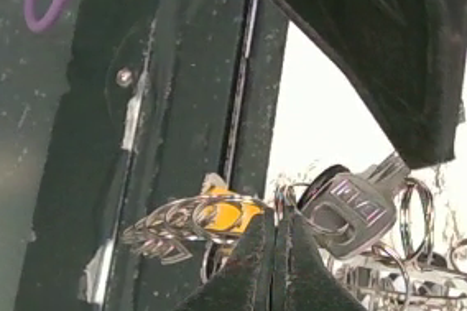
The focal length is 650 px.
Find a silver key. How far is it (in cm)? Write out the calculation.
Location: (352, 213)
Endpoints: (335, 176), (388, 229)
Size in the image = sqrt((388 - 335)^2 + (229 - 176)^2) = 75 px
Real size: about 1.8 cm
Distance from the camera = focal length * real size / size in the image = 650 * 1.8 / 75 = 15.6 cm
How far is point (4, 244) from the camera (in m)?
0.42
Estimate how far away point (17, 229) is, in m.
0.42
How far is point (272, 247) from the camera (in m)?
0.12
